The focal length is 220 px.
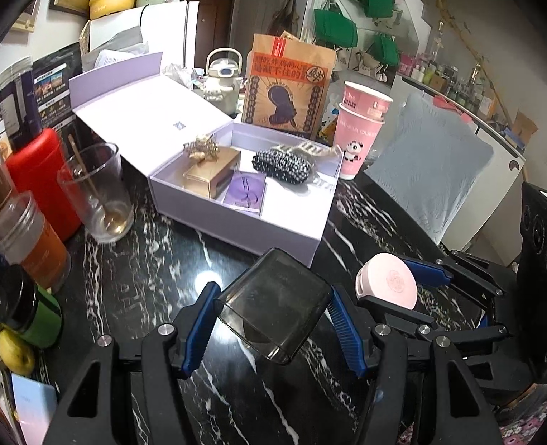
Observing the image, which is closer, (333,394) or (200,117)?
(333,394)

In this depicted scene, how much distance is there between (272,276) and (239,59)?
0.60 meters

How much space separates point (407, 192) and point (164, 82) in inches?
34.52

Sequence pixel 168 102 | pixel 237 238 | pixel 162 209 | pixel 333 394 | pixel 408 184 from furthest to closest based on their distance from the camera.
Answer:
pixel 408 184
pixel 168 102
pixel 162 209
pixel 237 238
pixel 333 394

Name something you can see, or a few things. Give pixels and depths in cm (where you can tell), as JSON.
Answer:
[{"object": "bow", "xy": [204, 147], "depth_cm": 30.2}, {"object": "brown paper bag", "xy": [291, 90], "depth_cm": 35.4}, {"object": "purple card", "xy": [246, 193], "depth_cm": 30.3}, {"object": "pink compact", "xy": [387, 285], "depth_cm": 13.0}, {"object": "smoky dark plastic box", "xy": [273, 318], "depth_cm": 8.5}, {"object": "red canister", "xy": [40, 180]}]

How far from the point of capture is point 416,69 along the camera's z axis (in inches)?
43.67

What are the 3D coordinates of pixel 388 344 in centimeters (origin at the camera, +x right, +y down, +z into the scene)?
(4.2, 4.4, 6.3)

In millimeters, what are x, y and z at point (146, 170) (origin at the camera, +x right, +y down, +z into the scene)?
(-164, -68, 244)

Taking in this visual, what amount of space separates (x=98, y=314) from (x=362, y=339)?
0.828 ft

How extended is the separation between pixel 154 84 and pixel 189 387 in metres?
0.49

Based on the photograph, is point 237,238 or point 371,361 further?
point 237,238

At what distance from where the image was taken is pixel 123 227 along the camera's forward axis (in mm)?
236

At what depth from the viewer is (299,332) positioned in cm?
8.4

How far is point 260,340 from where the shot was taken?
0.323ft

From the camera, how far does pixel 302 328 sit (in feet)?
0.28

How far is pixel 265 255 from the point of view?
0.11 m

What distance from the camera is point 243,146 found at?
41.9 centimetres

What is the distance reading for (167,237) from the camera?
0.26 m
